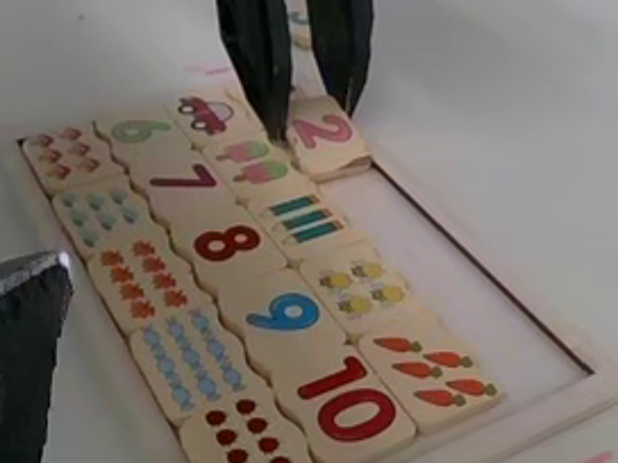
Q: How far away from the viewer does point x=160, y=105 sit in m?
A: 0.346 m.
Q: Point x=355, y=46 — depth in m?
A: 0.336 m.
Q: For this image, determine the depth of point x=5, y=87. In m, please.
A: 0.359 m.
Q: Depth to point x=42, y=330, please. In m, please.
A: 0.092 m.
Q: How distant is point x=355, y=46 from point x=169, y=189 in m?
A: 0.092 m.
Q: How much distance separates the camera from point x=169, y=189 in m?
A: 0.304 m.
